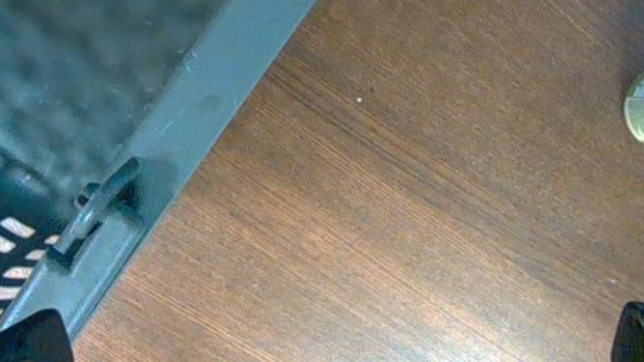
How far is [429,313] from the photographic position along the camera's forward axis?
431mm

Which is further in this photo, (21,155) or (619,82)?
(619,82)

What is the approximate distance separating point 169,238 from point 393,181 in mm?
171

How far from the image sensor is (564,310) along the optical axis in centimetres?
43.3

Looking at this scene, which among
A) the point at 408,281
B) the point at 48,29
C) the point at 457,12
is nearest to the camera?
the point at 48,29

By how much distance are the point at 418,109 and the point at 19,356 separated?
1.146ft

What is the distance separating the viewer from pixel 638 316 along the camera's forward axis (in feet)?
0.293

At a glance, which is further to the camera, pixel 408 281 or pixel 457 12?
pixel 408 281

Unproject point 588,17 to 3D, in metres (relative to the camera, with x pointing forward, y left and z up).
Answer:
(0.396, -0.200, 0.122)

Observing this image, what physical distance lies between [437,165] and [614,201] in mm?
143

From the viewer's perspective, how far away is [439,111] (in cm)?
40.5

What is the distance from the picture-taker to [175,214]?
1.357 ft

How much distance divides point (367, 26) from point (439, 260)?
7.27 inches

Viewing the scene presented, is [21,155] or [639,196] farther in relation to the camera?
[639,196]

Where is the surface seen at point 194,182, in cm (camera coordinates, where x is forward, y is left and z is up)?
(41.0, 9.3, -0.1)

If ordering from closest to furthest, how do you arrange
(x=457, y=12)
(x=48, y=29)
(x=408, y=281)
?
(x=48, y=29) < (x=457, y=12) < (x=408, y=281)

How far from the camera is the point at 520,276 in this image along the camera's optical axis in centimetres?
42.8

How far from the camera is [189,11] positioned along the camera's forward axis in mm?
359

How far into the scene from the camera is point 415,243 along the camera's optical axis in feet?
1.382

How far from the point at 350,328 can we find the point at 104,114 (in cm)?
23.7

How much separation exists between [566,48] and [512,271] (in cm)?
17.5

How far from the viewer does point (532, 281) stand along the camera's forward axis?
0.428 metres

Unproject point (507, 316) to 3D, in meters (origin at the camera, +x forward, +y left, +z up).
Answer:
(0.433, -0.145, -0.106)
